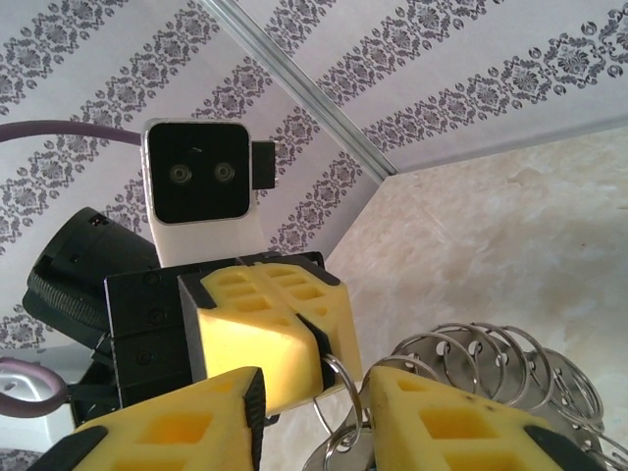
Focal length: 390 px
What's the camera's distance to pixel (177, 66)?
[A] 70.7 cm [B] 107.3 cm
A
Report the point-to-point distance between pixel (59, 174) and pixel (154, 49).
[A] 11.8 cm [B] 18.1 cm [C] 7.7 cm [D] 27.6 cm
D
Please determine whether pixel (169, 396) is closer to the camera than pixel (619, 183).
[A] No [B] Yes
B
